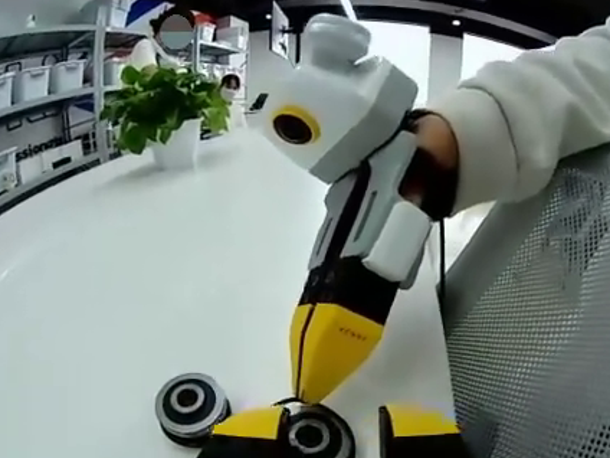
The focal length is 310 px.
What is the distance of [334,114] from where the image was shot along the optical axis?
143 millimetres

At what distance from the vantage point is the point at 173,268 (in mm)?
299

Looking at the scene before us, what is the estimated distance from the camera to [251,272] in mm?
288

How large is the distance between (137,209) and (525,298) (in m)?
0.563

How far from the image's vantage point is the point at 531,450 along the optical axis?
0.339ft

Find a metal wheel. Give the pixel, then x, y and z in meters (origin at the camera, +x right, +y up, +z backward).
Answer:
(320, 447), at (0.004, -0.098, -0.113)

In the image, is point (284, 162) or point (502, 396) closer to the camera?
point (502, 396)

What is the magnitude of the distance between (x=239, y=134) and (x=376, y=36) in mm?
4559

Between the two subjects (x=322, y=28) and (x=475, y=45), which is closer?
(x=322, y=28)

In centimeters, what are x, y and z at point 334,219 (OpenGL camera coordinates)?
(1.7, 0.5, -17.5)

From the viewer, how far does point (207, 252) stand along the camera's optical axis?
0.328m

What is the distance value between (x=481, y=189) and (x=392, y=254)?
0.104m

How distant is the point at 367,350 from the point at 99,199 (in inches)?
27.06

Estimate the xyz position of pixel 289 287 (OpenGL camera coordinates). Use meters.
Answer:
(-0.014, -0.051, -0.265)

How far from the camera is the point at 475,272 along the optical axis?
0.777 ft

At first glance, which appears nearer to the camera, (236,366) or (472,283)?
(236,366)

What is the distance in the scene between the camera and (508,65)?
0.164m

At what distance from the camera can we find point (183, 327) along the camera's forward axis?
0.217 m
